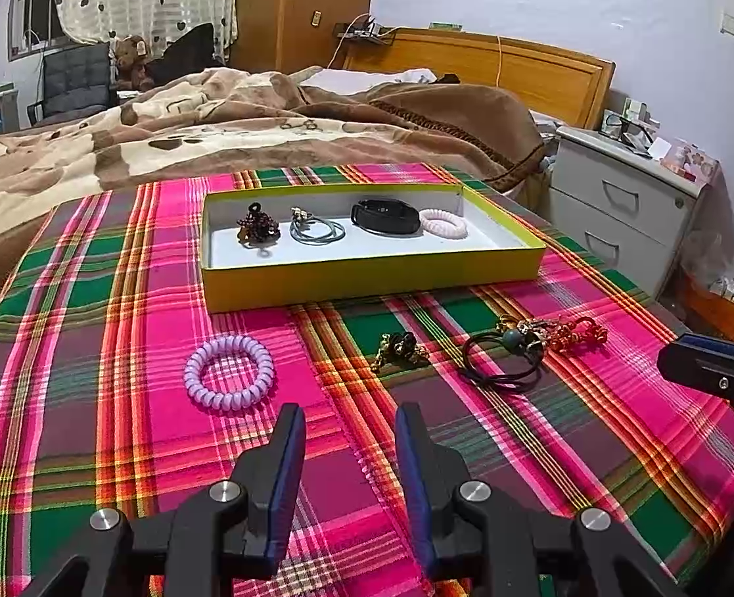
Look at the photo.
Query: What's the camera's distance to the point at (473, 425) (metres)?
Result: 0.20 m
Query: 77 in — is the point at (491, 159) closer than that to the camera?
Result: Yes
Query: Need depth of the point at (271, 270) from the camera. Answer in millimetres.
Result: 253 mm
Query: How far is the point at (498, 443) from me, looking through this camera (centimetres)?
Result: 19 cm
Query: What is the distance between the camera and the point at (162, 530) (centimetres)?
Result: 7 cm
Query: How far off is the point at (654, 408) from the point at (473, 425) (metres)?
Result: 0.14 m
